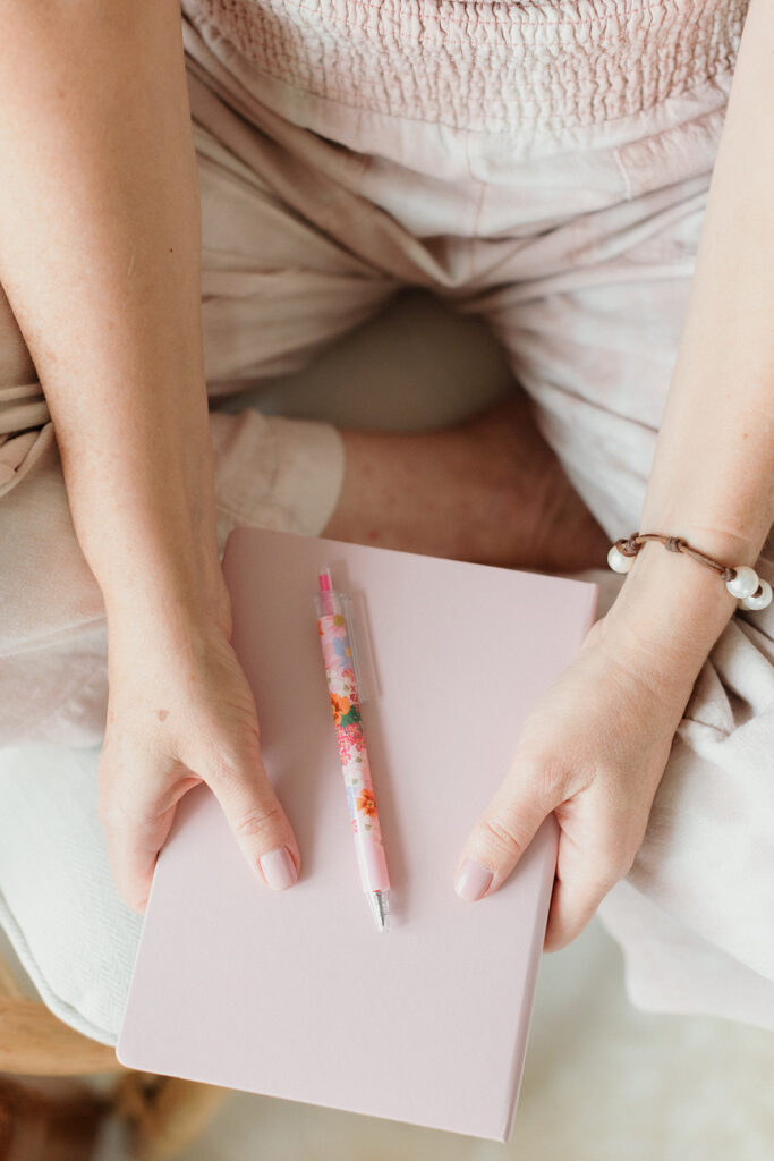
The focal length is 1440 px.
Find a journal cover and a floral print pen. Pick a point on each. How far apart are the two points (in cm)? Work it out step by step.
Journal cover: pixel (428, 798), depth ≈ 54.8 cm
Floral print pen: pixel (353, 746), depth ≈ 54.6 cm
Gap across the image ≈ 3.5 cm
Depth gap = 54.8 - 54.6 = 0.2 cm
Total distance = √(gap across the image² + depth gap²) = √(3.5² + 0.2²) = 3.5 cm
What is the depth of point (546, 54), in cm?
56.4
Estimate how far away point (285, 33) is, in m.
0.567
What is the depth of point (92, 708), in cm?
61.1
